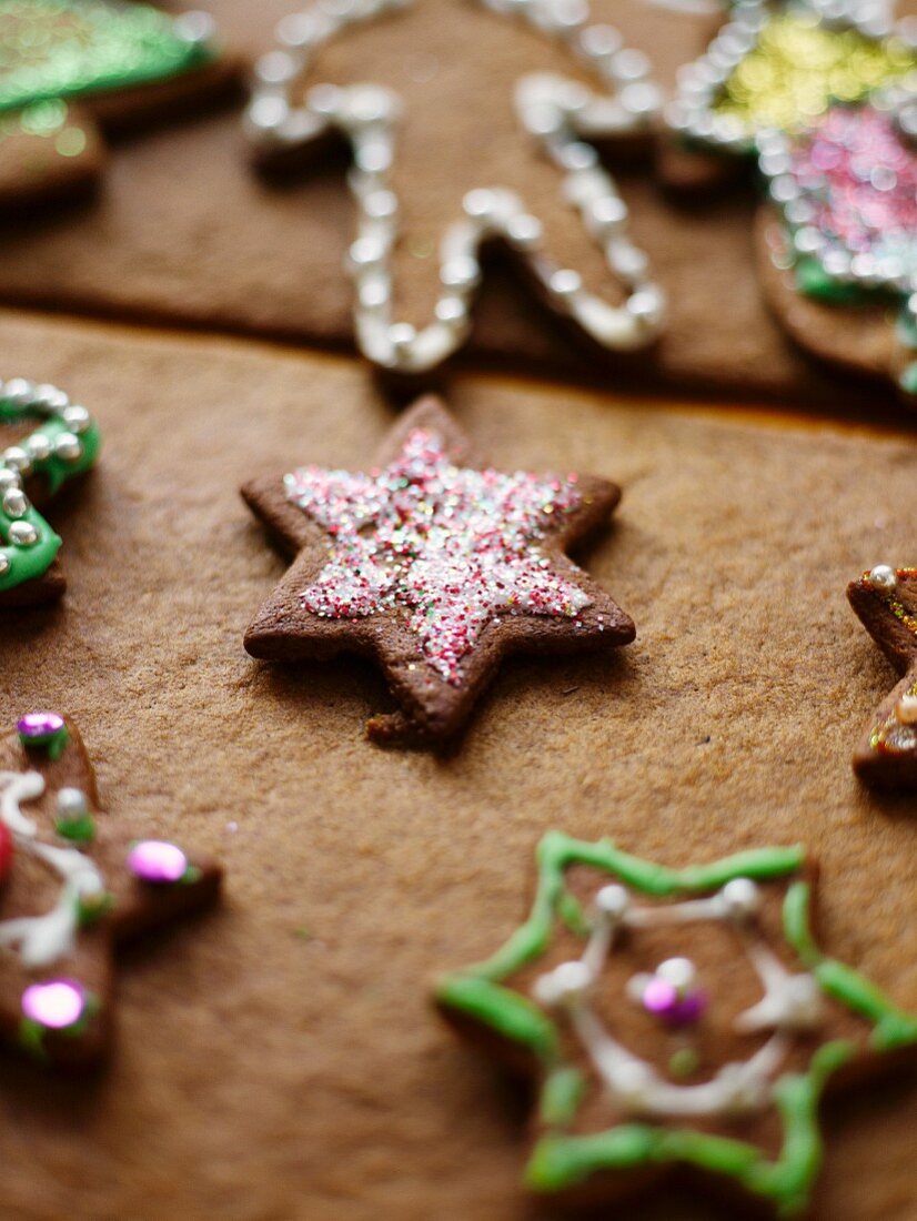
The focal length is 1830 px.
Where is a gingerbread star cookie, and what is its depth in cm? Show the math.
Position in the image: (432, 571)
Edges: (293, 566), (620, 607)
Span in the image = √((620 − 293)² + (607 − 566)²) = 330 px
Real span ≈ 4.7 cm
Distance from the camera = focal length × real span ÷ span in the image = 1830 × 4.7 ÷ 330 = 26.1 cm
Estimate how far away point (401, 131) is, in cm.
32.5
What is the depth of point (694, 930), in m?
0.23
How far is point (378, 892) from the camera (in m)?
0.24
